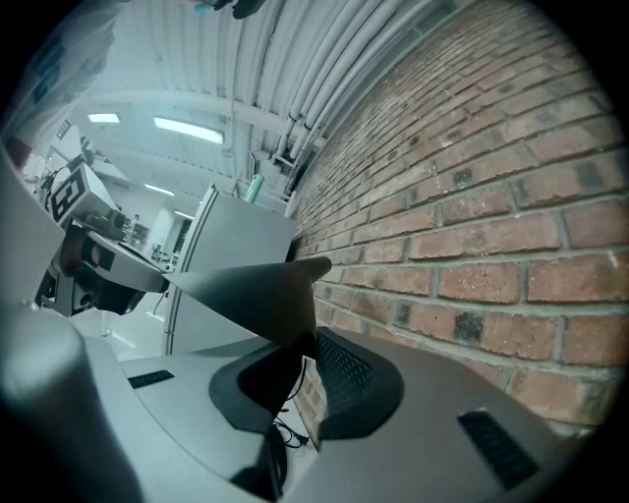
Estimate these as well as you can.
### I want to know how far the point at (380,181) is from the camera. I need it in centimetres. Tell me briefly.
Measured from the camera, the point at (380,181) is 38 centimetres away.

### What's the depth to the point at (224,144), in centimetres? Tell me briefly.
The estimated depth of the point at (224,144) from the camera is 141 centimetres.

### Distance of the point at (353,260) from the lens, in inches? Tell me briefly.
The z-distance from the camera to the point at (353,260) is 15 inches.

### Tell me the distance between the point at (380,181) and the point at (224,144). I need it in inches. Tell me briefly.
The estimated distance from the point at (224,144) to the point at (380,181) is 79 inches.

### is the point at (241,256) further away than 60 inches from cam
No.

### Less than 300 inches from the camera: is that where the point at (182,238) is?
Yes.

